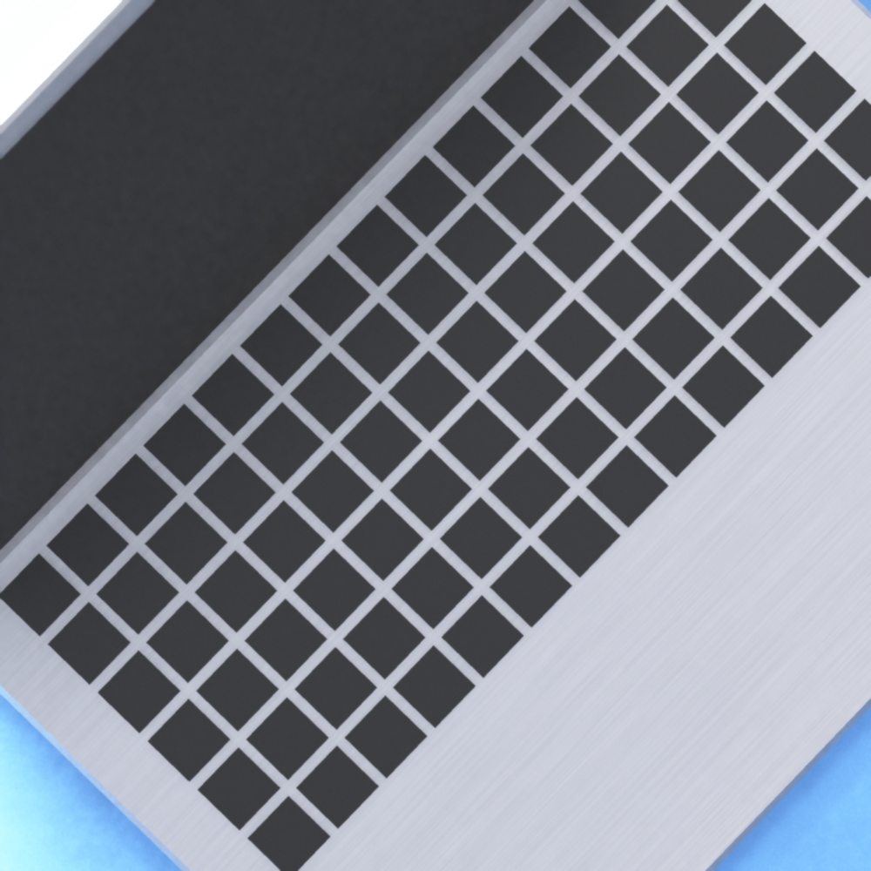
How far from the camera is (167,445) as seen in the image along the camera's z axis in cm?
66.2

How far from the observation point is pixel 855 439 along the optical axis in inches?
26.10

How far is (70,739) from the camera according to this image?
0.661 m

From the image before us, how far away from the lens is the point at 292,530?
0.661 m

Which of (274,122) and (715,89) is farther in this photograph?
(715,89)

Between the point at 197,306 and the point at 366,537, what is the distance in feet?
0.264

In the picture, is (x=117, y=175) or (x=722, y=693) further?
(x=722, y=693)

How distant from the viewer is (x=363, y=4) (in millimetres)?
574

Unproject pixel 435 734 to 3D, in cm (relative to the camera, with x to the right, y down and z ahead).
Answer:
(0.0, 8.2, 66.1)

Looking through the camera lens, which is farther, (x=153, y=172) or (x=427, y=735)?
(x=427, y=735)

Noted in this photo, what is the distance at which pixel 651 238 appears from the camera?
0.663 metres

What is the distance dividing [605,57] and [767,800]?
0.208 metres

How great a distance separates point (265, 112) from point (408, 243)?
96mm

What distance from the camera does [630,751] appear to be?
26.01 inches

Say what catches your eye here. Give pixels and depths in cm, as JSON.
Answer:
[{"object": "laptop", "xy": [438, 421], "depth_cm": 66.2}]

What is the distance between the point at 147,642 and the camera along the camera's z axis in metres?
0.660

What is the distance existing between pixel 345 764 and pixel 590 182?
173mm

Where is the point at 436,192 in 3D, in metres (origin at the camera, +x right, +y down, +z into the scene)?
(0.000, -0.067, 0.664)
